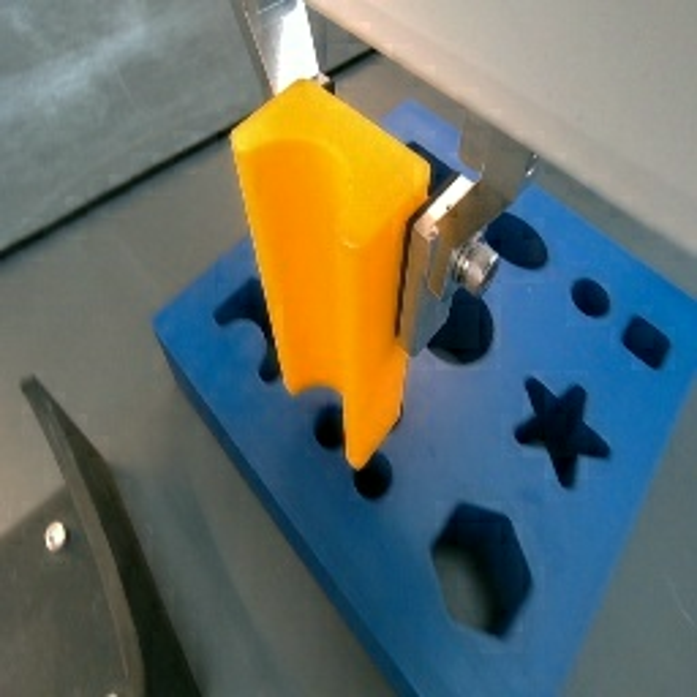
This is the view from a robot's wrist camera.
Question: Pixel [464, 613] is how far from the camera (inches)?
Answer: 8.5 in, roughly.

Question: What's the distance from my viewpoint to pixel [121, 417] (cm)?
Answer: Somewhere near 26.3 cm.

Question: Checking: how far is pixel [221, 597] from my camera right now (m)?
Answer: Pixel [221, 597] sits about 0.220 m away.

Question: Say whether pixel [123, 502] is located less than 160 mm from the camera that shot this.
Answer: no

